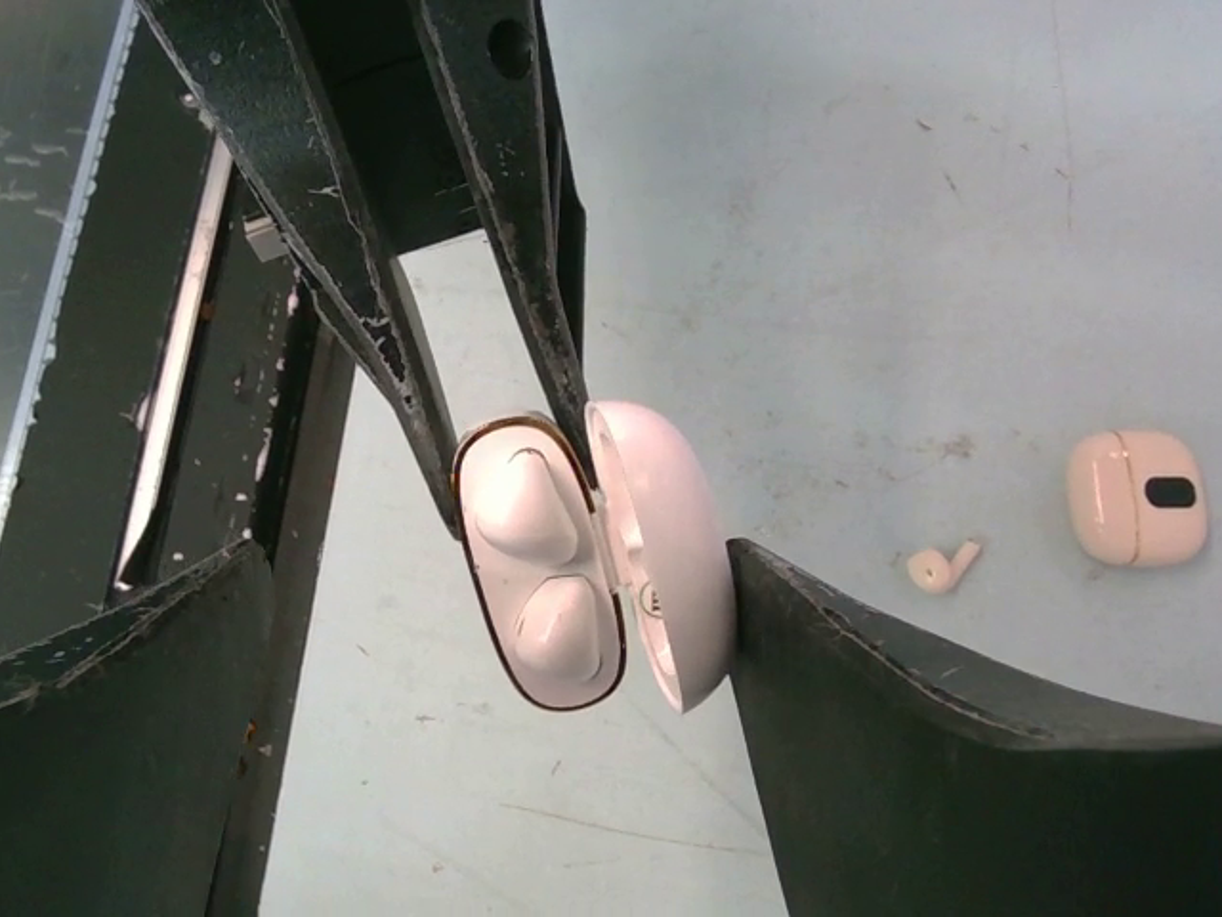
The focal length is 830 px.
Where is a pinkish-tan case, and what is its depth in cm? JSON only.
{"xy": [1135, 482], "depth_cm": 31.4}
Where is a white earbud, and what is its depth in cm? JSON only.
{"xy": [932, 572], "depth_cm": 32.8}
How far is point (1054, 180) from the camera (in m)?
0.366
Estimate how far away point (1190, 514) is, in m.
0.310
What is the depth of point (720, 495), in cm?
35.3
